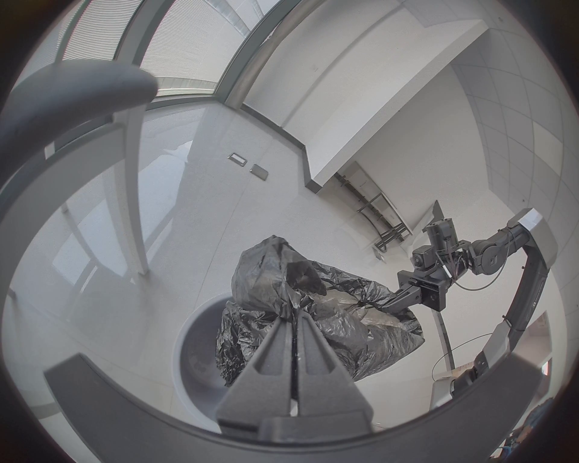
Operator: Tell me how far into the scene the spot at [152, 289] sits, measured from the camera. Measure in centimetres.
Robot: 37.1 cm
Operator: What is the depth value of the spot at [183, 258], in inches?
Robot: 19.6 in
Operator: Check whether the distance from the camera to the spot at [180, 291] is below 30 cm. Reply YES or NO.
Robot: NO
